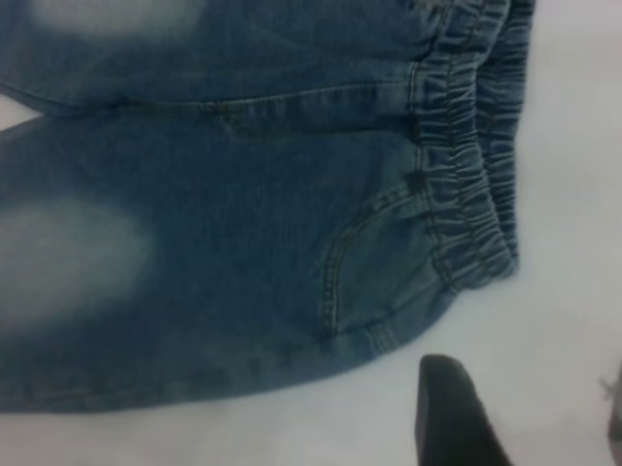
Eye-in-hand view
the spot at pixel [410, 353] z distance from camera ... 37.3 cm
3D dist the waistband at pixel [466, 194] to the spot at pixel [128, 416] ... 27.1 cm
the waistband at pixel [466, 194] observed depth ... 38.4 cm
